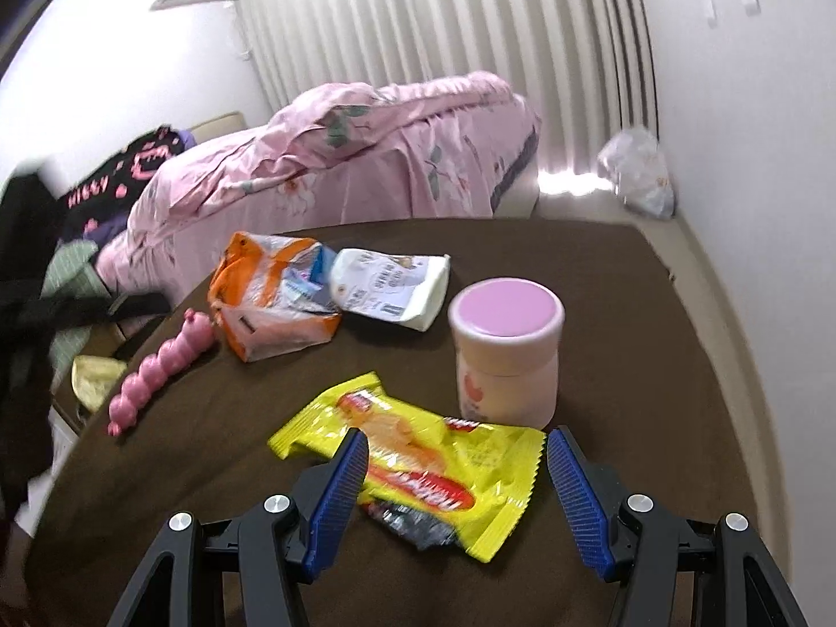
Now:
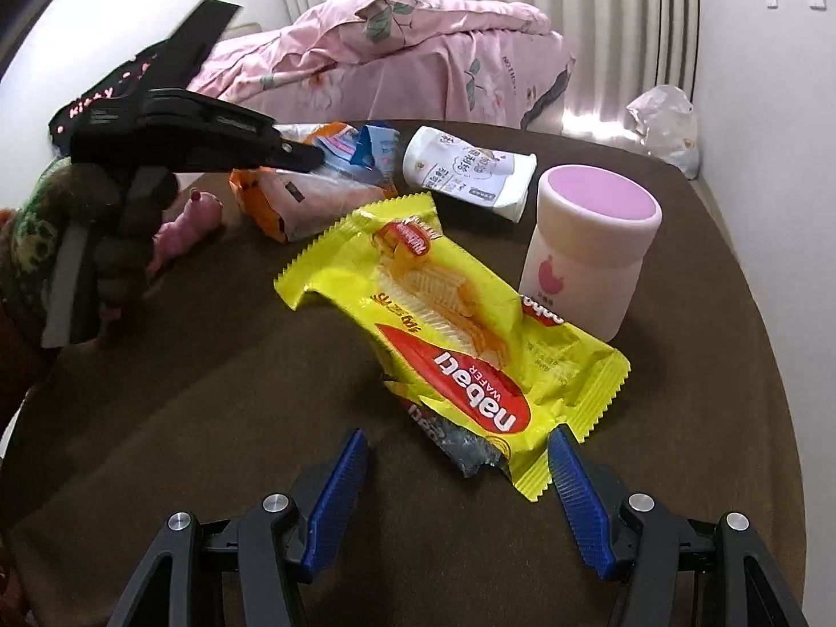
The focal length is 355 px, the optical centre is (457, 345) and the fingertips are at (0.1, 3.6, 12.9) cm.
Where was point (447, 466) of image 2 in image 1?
[400, 544]
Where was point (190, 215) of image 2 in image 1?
[188, 334]
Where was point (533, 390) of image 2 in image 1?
[474, 483]
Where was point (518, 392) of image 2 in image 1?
[462, 487]
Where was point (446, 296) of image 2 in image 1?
[389, 433]
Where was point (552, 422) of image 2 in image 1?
[495, 502]
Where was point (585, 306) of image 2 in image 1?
[508, 406]
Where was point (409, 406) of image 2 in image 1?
[367, 507]
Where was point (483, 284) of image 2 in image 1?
[413, 417]
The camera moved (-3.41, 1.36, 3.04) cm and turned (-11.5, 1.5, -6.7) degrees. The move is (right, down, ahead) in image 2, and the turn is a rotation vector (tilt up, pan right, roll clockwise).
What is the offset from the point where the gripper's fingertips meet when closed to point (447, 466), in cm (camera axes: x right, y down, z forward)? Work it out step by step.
Same point in image 1: (400, 544)
Lens distortion: too large to triangulate
Depth by eye: about 11.9 cm
Right of the camera: about -0.4 cm
Down from the camera: about 4.2 cm
Offset = (right, down, depth) - fingertips = (-0.4, 4.2, 11.9) - (0.1, 3.6, 12.9) = (-0.5, 0.6, -1.0) cm
Between the fingers? yes
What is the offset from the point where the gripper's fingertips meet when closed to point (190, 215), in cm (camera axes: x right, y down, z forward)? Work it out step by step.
Same point in image 1: (188, 334)
Lens distortion: too large to triangulate
Depth by eye: about 19.5 cm
Right of the camera: about -20.0 cm
Down from the camera: about -9.7 cm
Offset = (right, down, depth) - fingertips = (-20.0, -9.7, 19.5) - (0.1, 3.6, 12.9) = (-20.1, -13.3, 6.6) cm
Between the fingers? no
